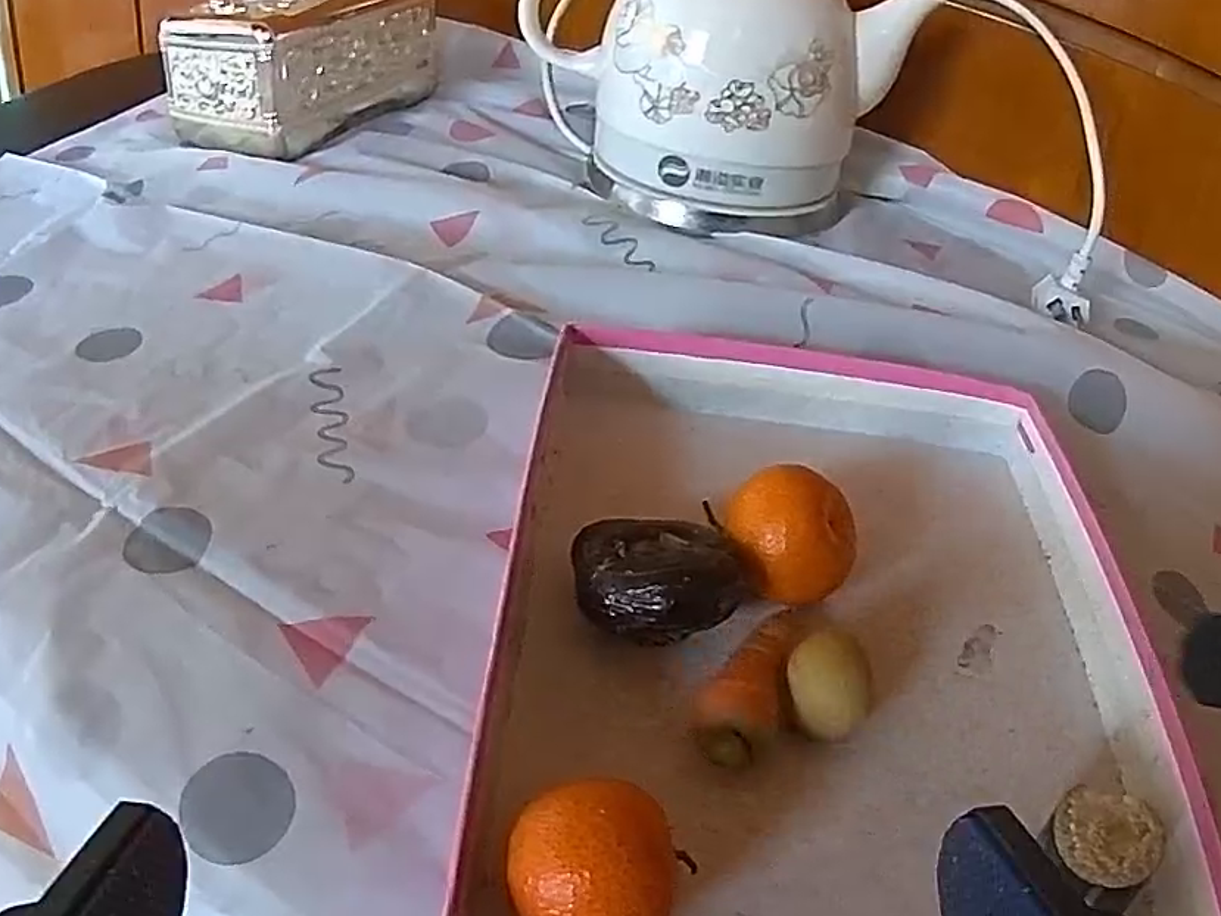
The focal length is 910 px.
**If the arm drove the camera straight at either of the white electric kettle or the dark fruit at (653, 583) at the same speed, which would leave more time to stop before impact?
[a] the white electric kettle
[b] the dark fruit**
a

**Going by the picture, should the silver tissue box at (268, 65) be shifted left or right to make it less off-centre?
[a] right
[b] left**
a

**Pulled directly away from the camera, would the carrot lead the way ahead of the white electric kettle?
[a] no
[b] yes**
a

